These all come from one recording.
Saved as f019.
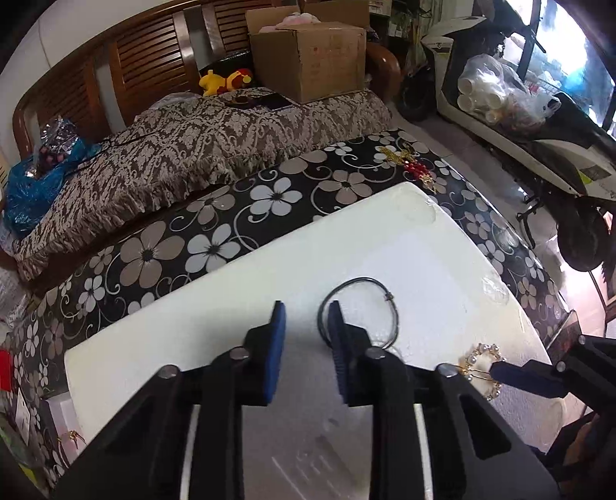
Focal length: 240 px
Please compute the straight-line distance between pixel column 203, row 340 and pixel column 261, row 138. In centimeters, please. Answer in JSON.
{"result_cm": 59.5}

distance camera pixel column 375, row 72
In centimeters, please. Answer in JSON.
{"result_cm": 64.2}

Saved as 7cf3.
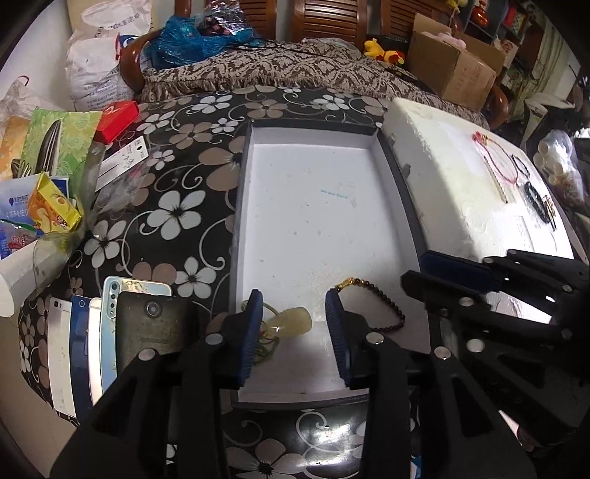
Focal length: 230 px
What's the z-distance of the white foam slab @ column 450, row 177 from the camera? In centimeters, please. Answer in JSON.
{"result_cm": 15.6}

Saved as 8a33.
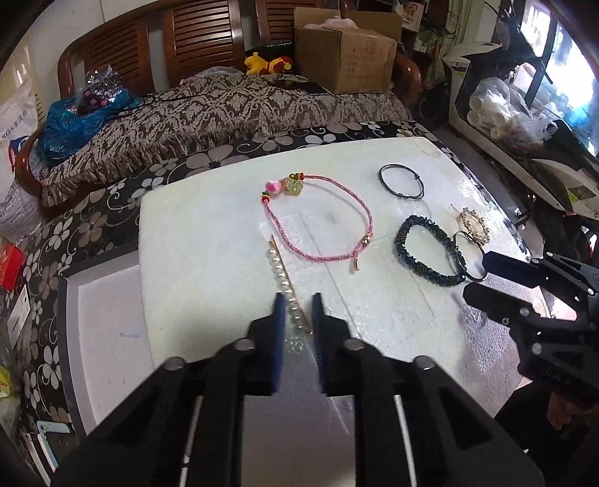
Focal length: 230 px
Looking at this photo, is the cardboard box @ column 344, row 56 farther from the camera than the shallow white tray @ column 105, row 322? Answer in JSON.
{"result": true}

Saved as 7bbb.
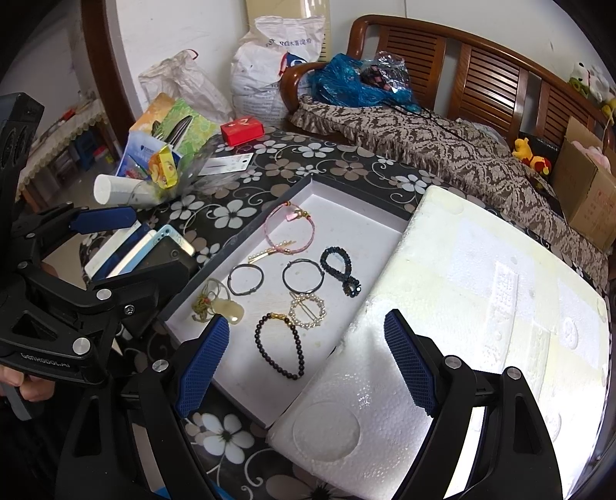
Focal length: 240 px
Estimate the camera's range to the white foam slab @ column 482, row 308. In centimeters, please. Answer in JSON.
{"result_cm": 14.7}

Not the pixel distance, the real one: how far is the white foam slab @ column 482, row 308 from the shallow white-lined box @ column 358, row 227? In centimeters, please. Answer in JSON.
{"result_cm": 20.8}

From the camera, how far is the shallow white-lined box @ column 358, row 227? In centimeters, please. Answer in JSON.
{"result_cm": 32.7}

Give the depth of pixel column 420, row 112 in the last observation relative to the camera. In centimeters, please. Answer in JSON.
{"result_cm": 92.9}

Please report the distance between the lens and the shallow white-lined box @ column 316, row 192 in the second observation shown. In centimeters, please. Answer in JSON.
{"result_cm": 24.9}

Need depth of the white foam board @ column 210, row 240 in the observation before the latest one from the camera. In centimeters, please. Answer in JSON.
{"result_cm": 15.1}

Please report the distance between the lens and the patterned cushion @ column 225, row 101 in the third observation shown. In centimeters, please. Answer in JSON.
{"result_cm": 66.1}

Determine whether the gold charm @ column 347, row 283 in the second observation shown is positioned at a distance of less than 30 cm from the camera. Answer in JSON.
{"result": true}

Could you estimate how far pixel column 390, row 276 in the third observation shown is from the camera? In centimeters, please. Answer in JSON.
{"result_cm": 14.3}

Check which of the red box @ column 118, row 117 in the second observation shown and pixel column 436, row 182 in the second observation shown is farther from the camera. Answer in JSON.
{"result": "red box @ column 118, row 117 in the second observation shown"}

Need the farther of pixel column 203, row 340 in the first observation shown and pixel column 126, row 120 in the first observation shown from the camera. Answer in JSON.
{"result": "pixel column 126, row 120 in the first observation shown"}

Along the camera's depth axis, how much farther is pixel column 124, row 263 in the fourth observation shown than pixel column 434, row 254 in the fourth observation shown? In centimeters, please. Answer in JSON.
{"result_cm": 9.3}

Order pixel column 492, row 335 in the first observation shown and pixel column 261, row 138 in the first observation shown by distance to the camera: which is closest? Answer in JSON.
{"result": "pixel column 492, row 335 in the first observation shown"}

